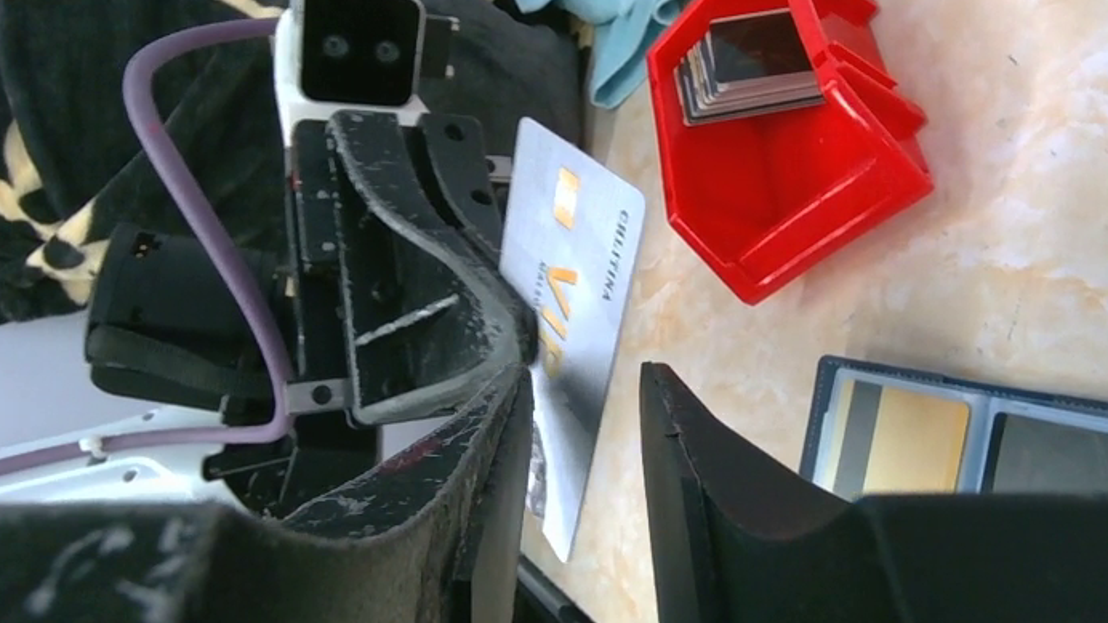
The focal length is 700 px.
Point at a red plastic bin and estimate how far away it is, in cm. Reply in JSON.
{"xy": [783, 181], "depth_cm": 42.8}
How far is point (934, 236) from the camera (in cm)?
33.2
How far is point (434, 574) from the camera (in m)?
0.058
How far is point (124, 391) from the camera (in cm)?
28.5
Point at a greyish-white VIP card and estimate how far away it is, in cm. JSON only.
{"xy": [575, 209], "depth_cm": 13.7}
